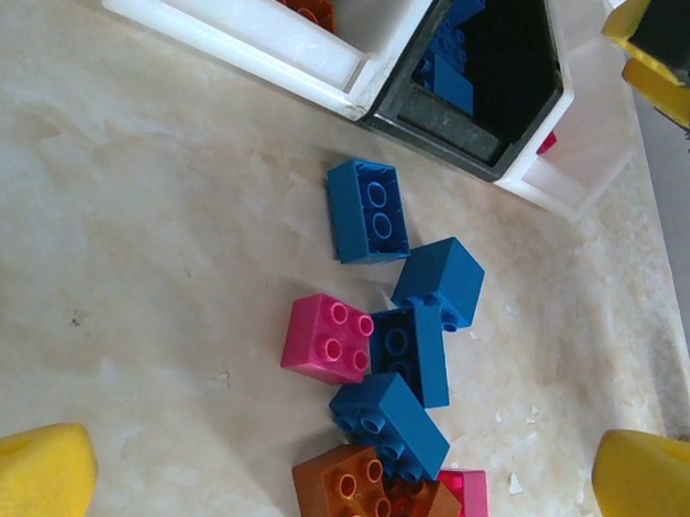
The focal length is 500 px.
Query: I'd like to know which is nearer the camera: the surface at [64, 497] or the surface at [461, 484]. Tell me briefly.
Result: Closer: the surface at [64, 497]
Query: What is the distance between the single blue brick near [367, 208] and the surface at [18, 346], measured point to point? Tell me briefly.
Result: Roughly 0.157 meters.
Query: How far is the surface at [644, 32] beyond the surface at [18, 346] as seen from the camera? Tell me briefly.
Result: Close to 0.127 meters.
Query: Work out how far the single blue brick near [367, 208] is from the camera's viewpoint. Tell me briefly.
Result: Around 0.249 meters.
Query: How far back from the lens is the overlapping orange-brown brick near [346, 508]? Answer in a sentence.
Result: I'd estimate 0.195 meters.
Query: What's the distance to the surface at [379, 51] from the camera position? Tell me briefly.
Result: Maybe 0.229 meters.
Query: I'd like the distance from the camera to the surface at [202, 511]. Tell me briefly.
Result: About 0.177 meters.
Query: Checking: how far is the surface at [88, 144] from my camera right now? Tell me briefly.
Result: Around 0.180 meters.
